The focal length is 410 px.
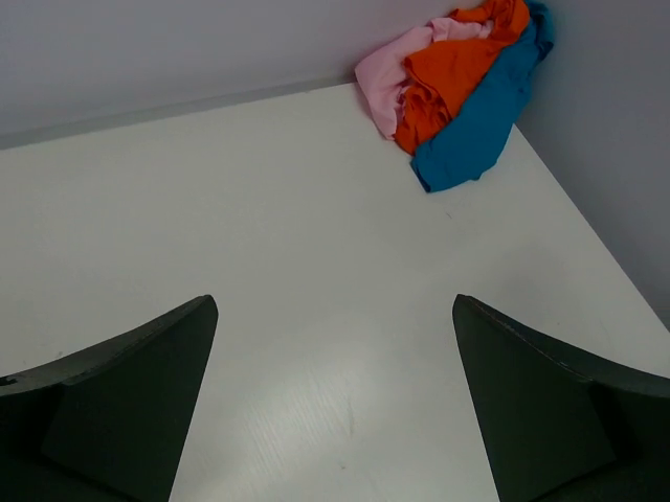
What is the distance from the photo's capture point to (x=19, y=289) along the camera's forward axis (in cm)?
41.7

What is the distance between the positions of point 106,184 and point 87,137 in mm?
73

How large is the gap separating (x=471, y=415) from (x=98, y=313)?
0.460 meters

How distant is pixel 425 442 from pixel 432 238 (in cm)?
28.8

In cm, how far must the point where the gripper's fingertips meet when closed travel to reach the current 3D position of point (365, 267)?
41.9

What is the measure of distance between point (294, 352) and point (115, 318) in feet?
0.652

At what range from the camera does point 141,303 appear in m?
0.450

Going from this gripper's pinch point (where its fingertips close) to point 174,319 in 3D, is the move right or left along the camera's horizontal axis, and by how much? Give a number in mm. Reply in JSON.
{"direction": "left", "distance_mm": 45}

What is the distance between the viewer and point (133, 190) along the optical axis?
500mm

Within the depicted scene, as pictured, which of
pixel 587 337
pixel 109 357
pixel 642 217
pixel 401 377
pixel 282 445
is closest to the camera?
pixel 109 357

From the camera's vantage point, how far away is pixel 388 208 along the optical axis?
0.623 metres

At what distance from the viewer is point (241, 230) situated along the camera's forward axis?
526 millimetres

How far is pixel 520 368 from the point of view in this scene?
0.096m

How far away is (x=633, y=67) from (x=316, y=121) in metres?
0.546

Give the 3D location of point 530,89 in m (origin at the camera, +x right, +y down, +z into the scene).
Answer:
(0.381, -0.331, 0.801)

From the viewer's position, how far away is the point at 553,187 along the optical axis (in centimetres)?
78.1

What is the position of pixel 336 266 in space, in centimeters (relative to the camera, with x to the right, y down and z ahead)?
(-0.1, 1.1, 55.1)

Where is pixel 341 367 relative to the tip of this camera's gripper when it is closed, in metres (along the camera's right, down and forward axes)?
(0.007, 0.116, 0.346)

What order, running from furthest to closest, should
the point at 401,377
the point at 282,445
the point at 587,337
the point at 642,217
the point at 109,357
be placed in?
1. the point at 642,217
2. the point at 587,337
3. the point at 401,377
4. the point at 282,445
5. the point at 109,357

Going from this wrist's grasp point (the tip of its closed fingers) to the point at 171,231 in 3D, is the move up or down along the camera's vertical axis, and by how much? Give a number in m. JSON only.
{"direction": "up", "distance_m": 0.048}

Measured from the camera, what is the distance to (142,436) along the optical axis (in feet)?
0.318

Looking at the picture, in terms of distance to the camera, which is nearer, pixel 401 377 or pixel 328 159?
pixel 401 377

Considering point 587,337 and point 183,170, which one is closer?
point 183,170

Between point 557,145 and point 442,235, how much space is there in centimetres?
39.8

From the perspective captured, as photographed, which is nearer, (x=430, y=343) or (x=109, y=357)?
(x=109, y=357)

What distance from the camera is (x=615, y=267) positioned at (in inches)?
29.47

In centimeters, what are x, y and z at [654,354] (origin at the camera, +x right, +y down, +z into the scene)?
(54.1, 16.4, 69.0)
